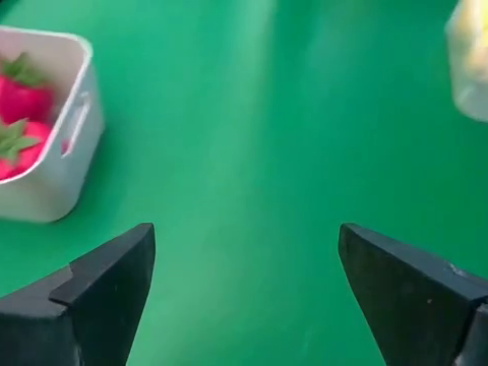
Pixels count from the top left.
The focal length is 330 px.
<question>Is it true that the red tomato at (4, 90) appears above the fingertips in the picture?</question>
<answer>yes</answer>
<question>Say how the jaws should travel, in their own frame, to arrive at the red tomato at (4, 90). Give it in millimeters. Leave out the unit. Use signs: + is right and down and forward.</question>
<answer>[-178, -39, 168]</answer>
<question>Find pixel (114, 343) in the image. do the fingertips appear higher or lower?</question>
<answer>higher</answer>
